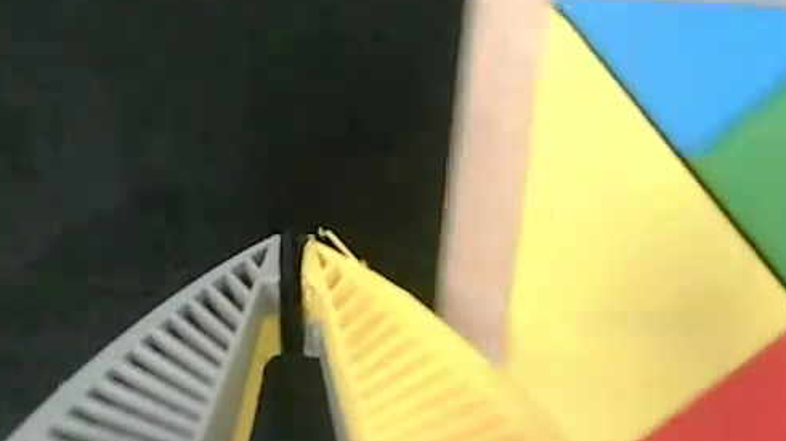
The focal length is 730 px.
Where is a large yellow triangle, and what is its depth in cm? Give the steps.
Location: (642, 297)
Edges: (512, 297), (679, 162)
Apparent span = √((679 - 512)² + (297 - 162)²) = 215 px
Physical span ≈ 3.6 cm
Distance = focal length × physical span / apparent span = 730 × 3.6 / 215 = 12.2 cm
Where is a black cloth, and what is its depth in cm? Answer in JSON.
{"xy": [146, 8], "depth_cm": 11.5}
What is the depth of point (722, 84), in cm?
11.9
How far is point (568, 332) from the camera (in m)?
0.127
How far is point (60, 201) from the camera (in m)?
0.120
